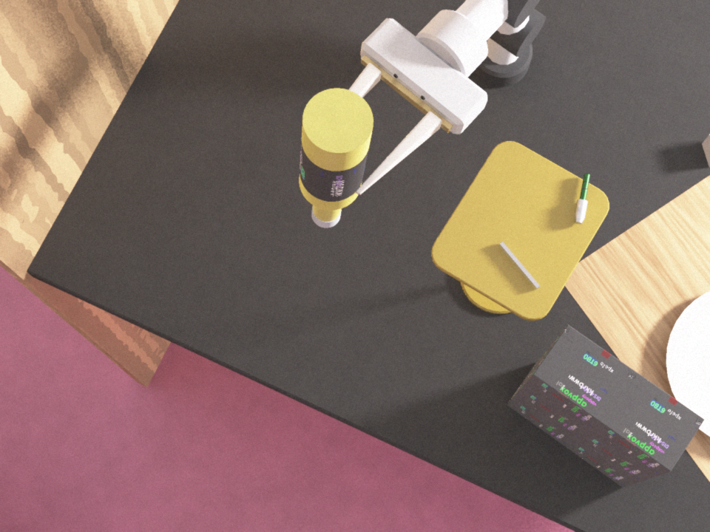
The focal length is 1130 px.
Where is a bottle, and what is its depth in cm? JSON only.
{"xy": [333, 151], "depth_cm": 95.0}
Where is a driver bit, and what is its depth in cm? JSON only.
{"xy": [519, 265], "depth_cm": 113.5}
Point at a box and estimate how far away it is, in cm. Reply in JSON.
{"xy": [605, 411], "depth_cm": 108.8}
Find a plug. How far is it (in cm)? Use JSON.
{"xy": [582, 201], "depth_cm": 114.7}
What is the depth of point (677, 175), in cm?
136.8
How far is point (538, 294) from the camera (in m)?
1.134
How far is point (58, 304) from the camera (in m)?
1.490
